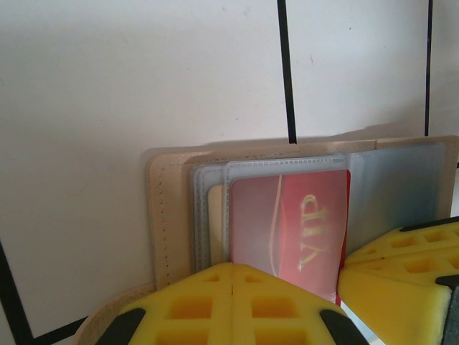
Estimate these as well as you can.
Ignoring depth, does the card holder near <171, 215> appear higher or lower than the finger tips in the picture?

higher

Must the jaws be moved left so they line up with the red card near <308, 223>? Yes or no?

no

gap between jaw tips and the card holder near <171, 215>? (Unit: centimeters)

~2.9 centimeters

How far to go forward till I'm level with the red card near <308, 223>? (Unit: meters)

~0.019 meters

